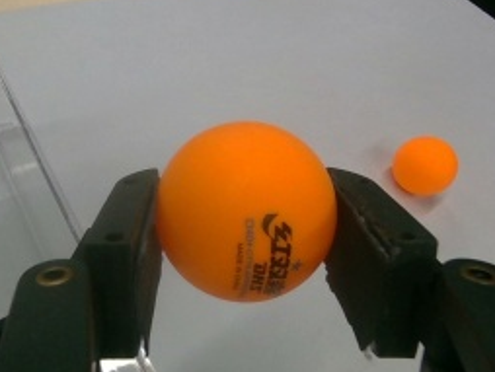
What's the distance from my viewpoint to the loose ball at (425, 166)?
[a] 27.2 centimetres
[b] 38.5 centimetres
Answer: a
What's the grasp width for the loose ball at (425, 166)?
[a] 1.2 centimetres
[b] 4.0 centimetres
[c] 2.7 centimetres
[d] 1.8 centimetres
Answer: b
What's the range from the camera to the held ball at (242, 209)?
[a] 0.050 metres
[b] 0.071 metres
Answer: b
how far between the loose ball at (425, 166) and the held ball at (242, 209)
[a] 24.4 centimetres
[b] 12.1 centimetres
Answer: a
